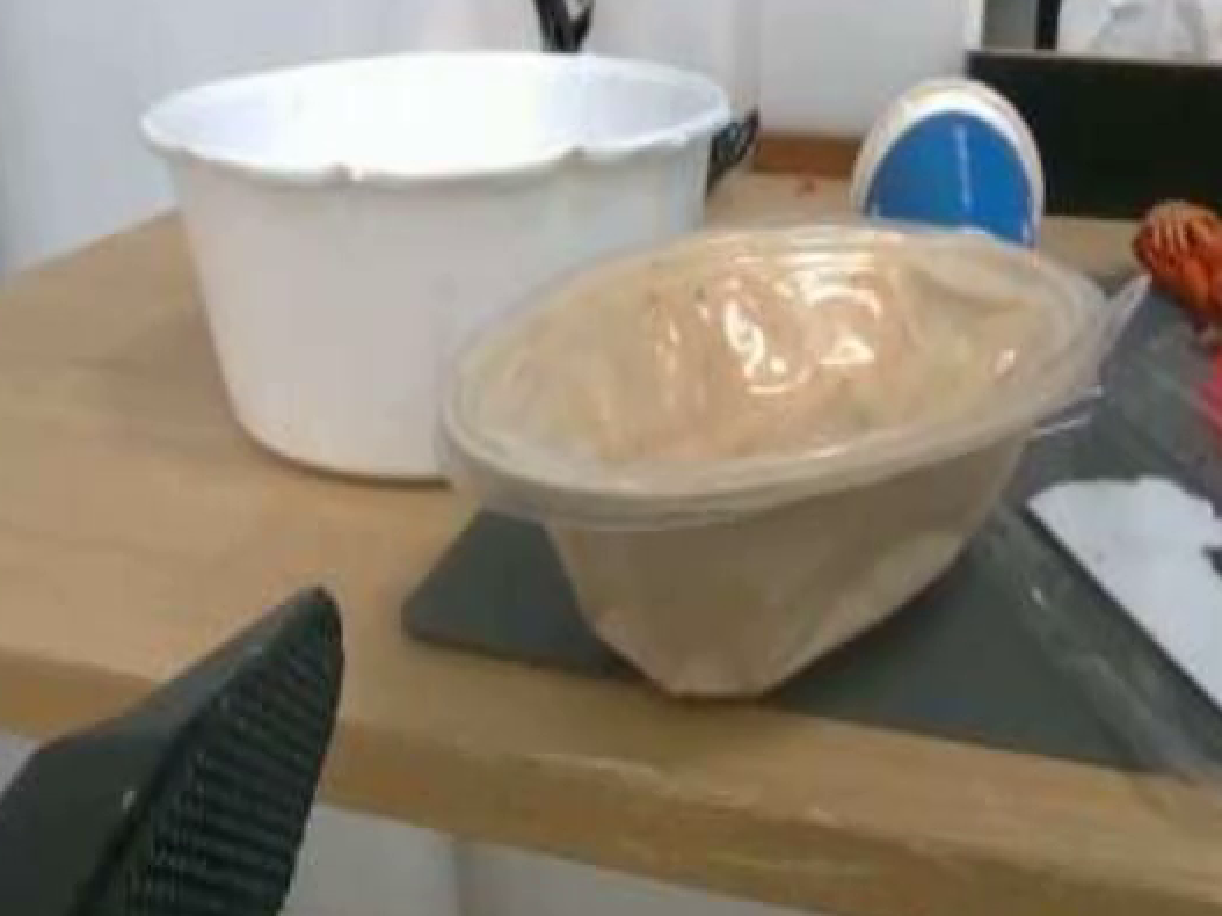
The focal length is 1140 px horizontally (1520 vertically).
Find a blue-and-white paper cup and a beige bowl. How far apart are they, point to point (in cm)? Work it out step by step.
Blue-and-white paper cup: at (951, 158), depth: about 48.1 cm
Beige bowl: at (757, 478), depth: about 23.7 cm
Offset across the image: about 14.0 cm
Depth offset = 48.1 - 23.7 = 24.4 cm
Straight-line distance = sqrt(offset across the image^2 + depth offset^2) = sqrt(14.0^2 + 24.4^2) = 28.1 cm
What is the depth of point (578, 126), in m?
0.541
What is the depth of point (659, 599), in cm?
27.5
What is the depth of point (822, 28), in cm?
81.7
